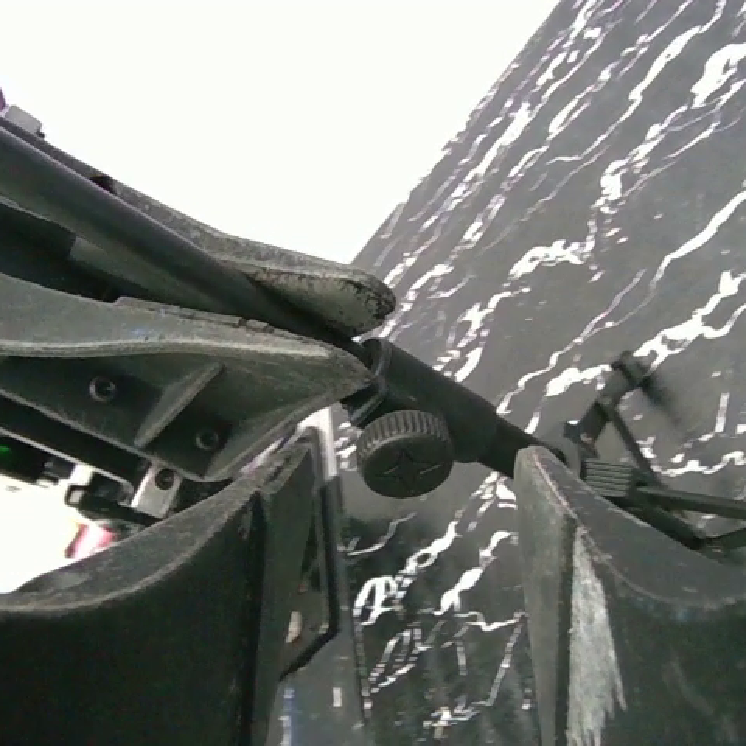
Q: what depth is the small black knob seen at (404,446) at
In m, please. Digits only.
A: 0.145
Q: Please report the left/right offset of the small black knob seen at (404,446) from the gripper. In m, please.
A: 0.001 to the left
